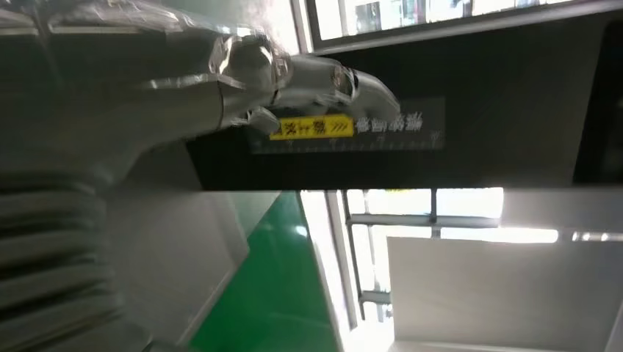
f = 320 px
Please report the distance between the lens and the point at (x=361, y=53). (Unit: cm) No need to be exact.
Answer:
It's 32 cm away.
